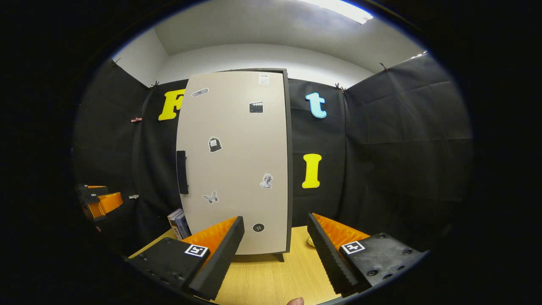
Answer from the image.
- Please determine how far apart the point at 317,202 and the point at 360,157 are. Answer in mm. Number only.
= 497
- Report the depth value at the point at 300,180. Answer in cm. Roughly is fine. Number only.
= 91
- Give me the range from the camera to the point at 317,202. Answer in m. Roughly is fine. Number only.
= 0.94
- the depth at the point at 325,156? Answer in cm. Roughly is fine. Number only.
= 94
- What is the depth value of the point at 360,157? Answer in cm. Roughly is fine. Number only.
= 82
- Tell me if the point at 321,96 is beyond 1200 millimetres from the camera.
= No
